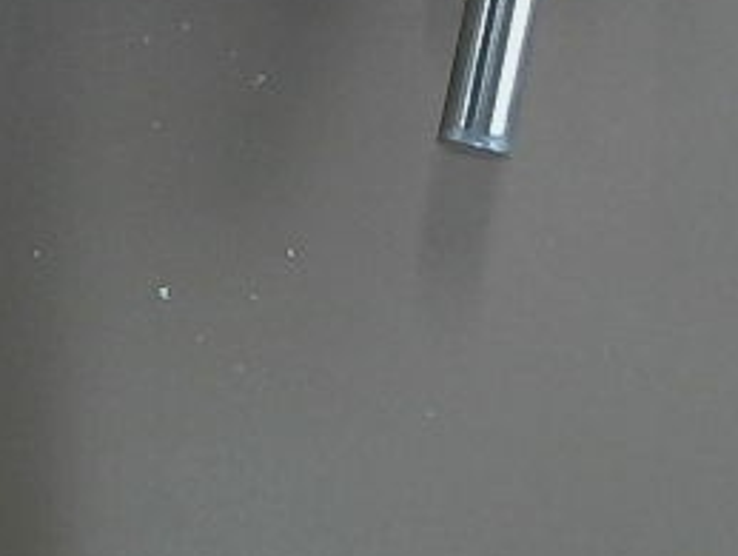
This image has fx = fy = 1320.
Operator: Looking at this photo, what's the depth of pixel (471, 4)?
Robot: 32.6 cm
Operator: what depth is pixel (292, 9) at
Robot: 36.7 cm
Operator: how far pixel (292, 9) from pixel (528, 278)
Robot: 10.2 cm
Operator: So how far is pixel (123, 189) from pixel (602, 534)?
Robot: 16.9 cm
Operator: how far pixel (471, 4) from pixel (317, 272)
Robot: 9.1 cm
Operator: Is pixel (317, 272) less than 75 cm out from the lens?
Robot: yep
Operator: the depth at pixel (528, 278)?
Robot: 37.9 cm
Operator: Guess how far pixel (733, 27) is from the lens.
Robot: 37.7 cm
